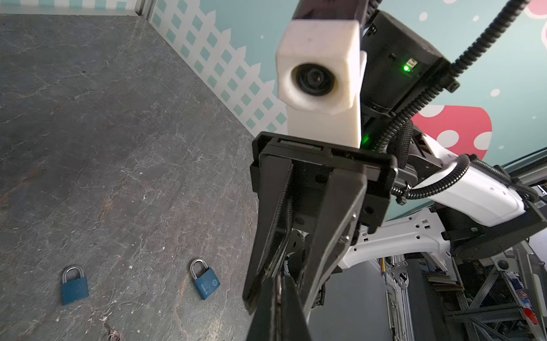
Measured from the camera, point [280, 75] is 0.103 meters away.
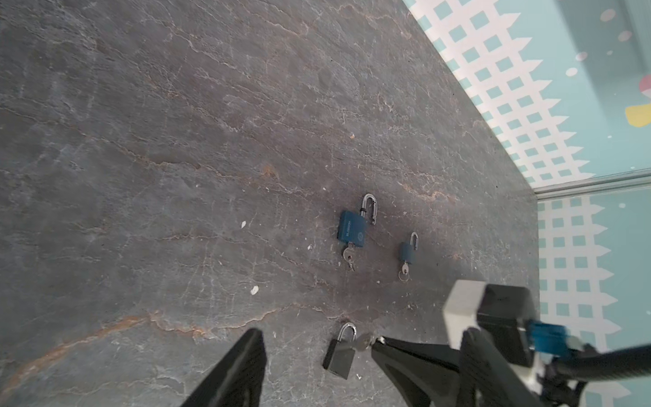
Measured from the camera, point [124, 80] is 0.264 meters away.
